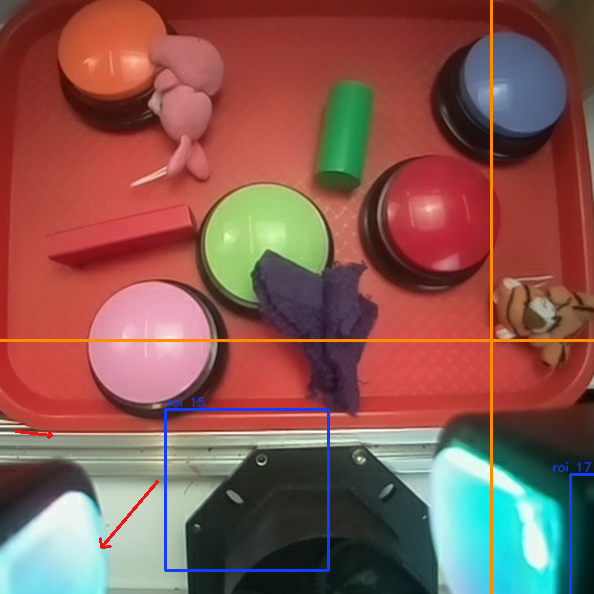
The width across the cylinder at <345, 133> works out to 1.1 inches.
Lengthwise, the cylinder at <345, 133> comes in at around 2.6 inches.
